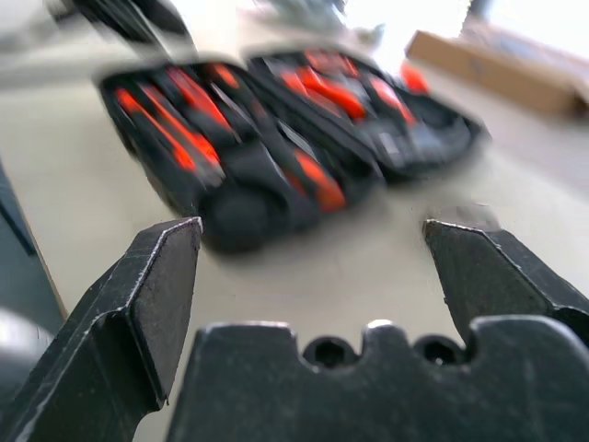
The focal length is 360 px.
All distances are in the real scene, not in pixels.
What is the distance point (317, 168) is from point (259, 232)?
0.078 meters

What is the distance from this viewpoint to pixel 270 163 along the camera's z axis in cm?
26.0

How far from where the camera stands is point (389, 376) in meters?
0.048

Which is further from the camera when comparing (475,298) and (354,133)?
(354,133)

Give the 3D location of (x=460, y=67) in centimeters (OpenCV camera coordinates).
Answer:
(24.0, -21.4, 50.6)

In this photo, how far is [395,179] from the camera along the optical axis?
0.275m

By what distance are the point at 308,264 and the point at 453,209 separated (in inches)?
4.80

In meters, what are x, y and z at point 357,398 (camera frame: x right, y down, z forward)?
(0.008, 0.023, 0.045)

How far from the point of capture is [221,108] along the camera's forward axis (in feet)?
1.037

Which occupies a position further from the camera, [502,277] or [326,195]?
[326,195]

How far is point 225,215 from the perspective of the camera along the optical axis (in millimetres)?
223

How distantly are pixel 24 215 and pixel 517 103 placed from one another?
1.772 feet

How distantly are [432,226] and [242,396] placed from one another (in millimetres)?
74

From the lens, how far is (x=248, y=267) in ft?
0.694

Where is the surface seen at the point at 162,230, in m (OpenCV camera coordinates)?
(-0.028, 0.002, 0.080)

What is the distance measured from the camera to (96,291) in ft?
0.205

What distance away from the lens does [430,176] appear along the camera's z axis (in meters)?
0.285

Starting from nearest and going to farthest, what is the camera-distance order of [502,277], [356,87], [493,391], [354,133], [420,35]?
[493,391] < [502,277] < [354,133] < [356,87] < [420,35]

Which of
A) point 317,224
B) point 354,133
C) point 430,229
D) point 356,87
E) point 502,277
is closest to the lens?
point 502,277

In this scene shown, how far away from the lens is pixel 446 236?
9.2 centimetres

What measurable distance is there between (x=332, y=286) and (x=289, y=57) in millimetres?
308

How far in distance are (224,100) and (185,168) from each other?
11.2cm

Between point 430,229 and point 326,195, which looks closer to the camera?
point 430,229
